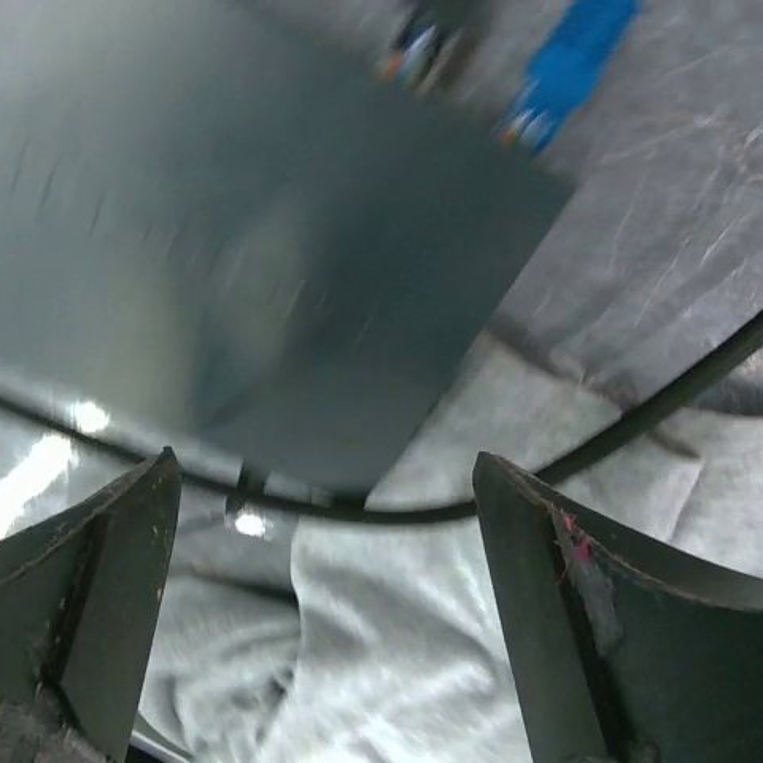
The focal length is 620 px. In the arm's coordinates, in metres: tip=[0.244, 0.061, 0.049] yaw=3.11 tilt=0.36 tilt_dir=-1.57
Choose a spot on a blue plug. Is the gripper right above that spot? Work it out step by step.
Blue plug: at (565, 72)
Spot straight below the gripper: (327, 432)
Error right in the picture: about 0.048 m
Error up in the picture: about 0.085 m
Picture right, in the arm's axes = (cos(yaw), sin(yaw)) = (cos(3.11), sin(3.11)) = (-1.000, 0.032)
Picture up, in the arm's axes = (-sin(yaw), cos(yaw)) = (-0.032, -1.000)
Move = error right * picture right + error up * picture up = 0.048 * (-1.000, 0.032) + 0.085 * (-0.032, -1.000) = (-0.051, -0.083) m
New position = tip + move = (0.244, 0.061) + (-0.051, -0.083) = (0.193, -0.022) m
Length of the move = sqrt((-0.051)^2 + (-0.083)^2) = 0.097 m
Lined up (within 0.02 m)? 0.097 >= 0.02, so no
